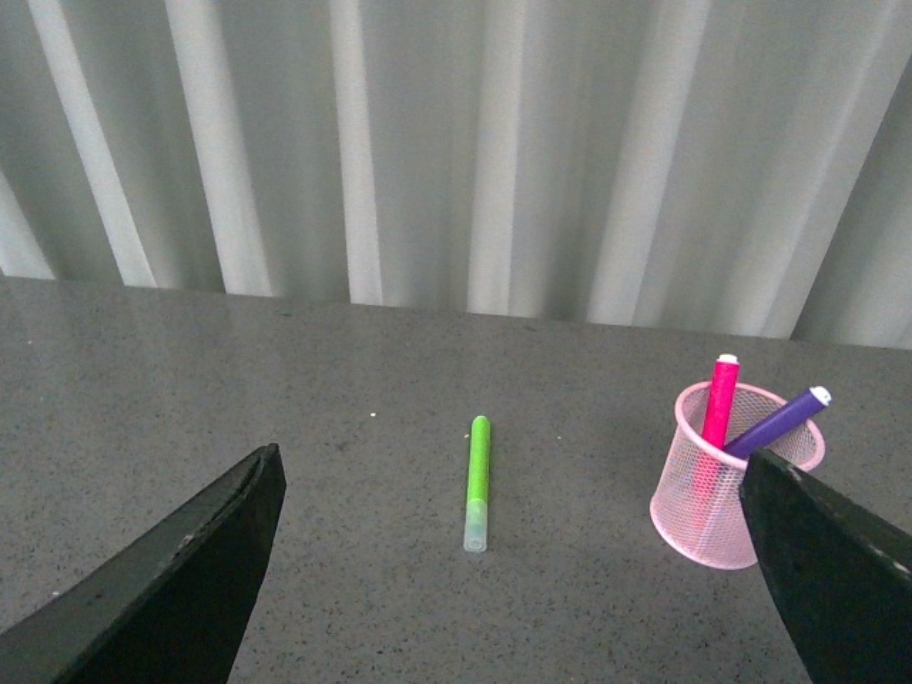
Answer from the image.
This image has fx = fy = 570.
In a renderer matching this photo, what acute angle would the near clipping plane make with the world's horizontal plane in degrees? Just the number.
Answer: 59
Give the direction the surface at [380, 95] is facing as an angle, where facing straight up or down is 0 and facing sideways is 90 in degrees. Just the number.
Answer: 88
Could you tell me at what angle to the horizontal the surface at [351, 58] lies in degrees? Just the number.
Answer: 84
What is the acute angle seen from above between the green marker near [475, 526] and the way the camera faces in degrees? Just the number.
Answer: 2
